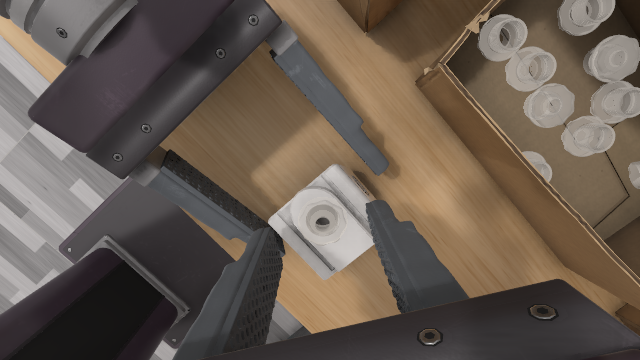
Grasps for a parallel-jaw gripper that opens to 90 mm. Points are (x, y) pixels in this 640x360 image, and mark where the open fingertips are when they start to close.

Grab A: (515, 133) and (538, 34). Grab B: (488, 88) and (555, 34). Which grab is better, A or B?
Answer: B

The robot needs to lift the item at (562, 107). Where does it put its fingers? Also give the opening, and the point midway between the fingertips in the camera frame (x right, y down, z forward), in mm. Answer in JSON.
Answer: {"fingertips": [[494, 91], [557, 45]], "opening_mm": 50, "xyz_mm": [144, -78, 236]}

